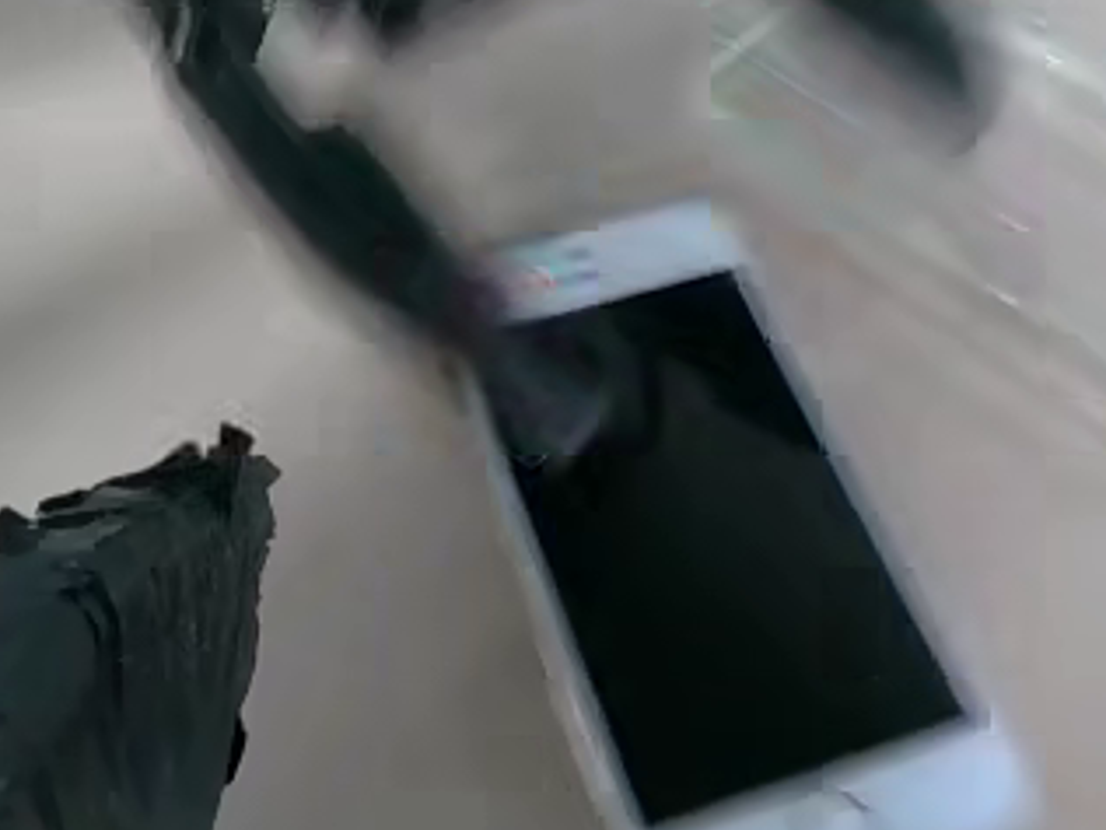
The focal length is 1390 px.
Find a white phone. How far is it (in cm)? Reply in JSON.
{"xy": [789, 758], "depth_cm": 19.3}
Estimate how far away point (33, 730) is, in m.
0.066
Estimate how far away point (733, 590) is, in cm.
20.7
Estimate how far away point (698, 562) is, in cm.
21.0
